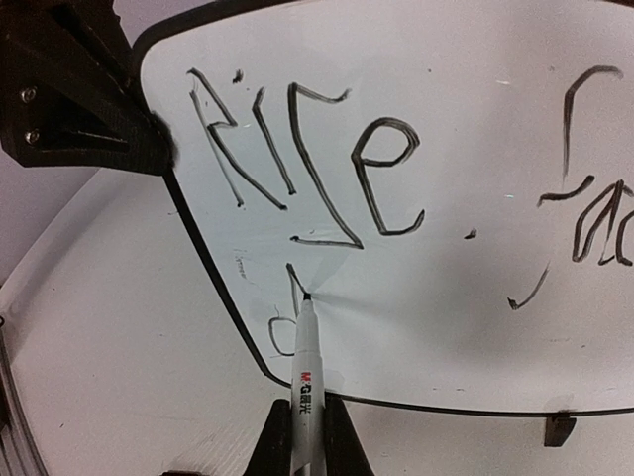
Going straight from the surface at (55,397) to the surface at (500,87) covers 43 cm.
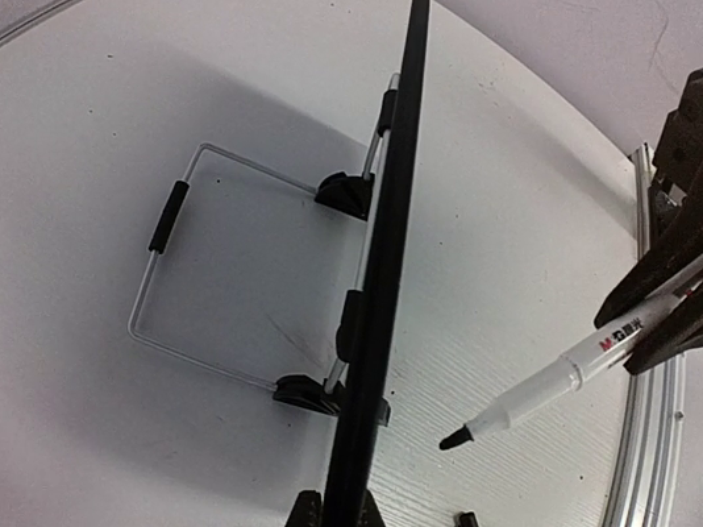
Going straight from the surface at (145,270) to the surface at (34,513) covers 17 cm.
